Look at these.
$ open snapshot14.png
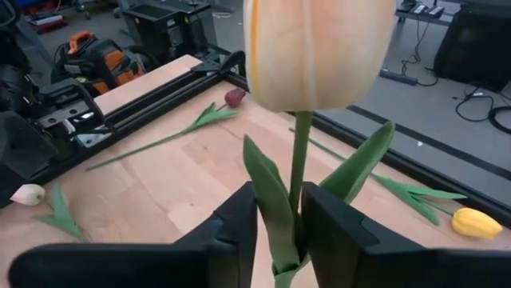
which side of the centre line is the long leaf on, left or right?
Right
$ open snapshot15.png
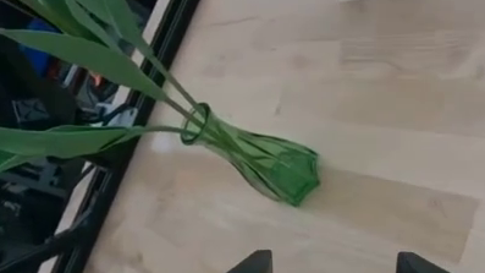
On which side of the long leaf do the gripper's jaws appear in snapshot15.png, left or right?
Right
